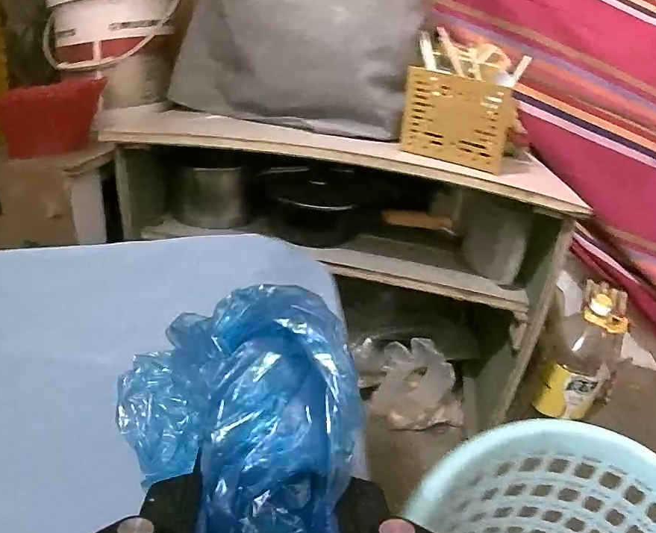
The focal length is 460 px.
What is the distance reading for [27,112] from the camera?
25.09 inches

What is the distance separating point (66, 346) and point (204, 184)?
55.5 centimetres

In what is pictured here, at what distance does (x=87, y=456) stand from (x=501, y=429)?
239 millimetres

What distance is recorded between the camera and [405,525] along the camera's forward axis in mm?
74

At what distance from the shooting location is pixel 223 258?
433 mm

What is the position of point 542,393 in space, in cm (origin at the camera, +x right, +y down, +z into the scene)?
(49.7, 26.6, 93.9)

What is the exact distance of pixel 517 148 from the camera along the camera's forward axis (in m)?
0.811

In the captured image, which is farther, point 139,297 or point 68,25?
point 68,25

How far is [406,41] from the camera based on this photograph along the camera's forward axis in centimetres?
65.2

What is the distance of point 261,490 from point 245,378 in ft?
0.082

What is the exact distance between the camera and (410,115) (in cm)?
65.3

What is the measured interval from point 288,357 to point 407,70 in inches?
26.51

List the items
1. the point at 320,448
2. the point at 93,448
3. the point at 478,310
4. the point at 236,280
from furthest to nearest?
the point at 478,310 → the point at 236,280 → the point at 93,448 → the point at 320,448

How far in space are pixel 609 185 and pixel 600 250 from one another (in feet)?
0.601

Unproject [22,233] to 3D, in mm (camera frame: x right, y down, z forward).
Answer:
(-513, -73, 662)

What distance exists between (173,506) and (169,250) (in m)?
0.390

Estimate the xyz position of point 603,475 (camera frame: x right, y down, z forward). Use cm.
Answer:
(19.7, 13.2, 25.3)

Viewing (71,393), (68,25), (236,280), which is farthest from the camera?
(68,25)

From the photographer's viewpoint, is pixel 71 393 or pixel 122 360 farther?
pixel 122 360

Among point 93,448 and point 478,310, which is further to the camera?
point 478,310

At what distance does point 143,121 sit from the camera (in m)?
0.787

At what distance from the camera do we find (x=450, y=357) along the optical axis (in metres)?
0.927

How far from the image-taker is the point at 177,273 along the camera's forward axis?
399 millimetres
